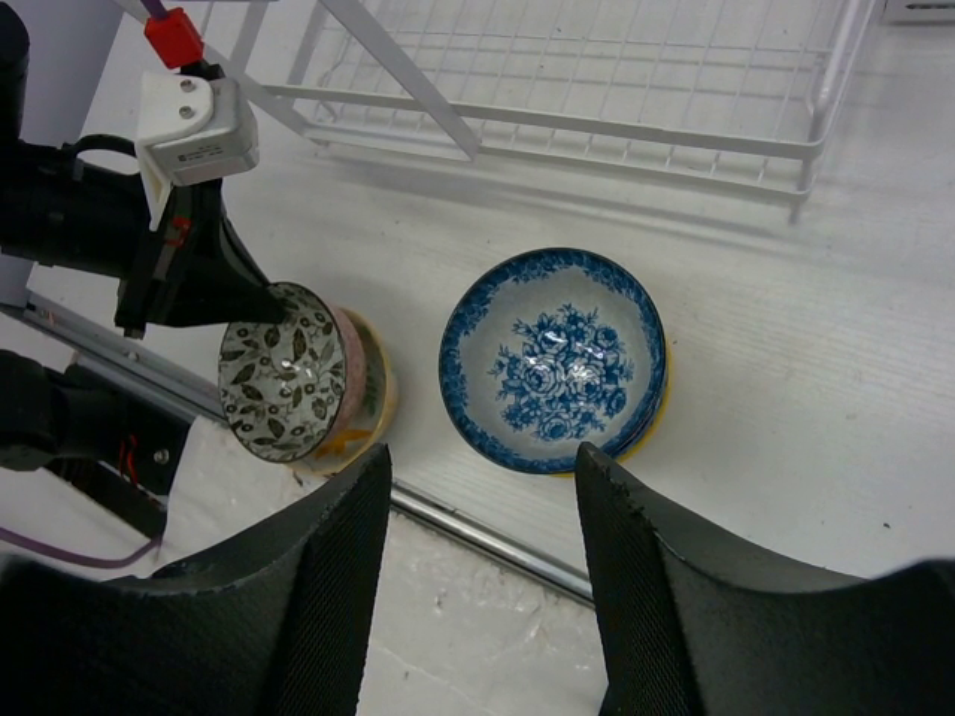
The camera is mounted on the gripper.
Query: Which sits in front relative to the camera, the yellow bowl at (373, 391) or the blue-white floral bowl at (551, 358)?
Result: The blue-white floral bowl
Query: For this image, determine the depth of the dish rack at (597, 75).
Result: Roughly 41.7 centimeters
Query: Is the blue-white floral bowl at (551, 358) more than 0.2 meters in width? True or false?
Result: False
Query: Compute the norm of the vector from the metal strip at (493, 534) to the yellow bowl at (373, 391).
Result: Roughly 12.6 centimeters
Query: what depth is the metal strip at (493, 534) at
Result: Roughly 39.8 centimeters
